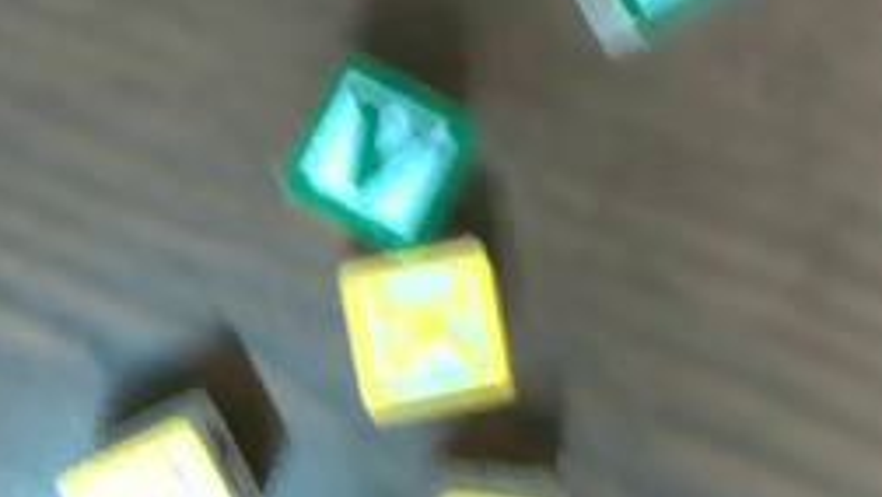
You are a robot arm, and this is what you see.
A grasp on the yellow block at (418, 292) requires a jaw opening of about 3.0 cm.
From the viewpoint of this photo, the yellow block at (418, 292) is 22.9 cm away.
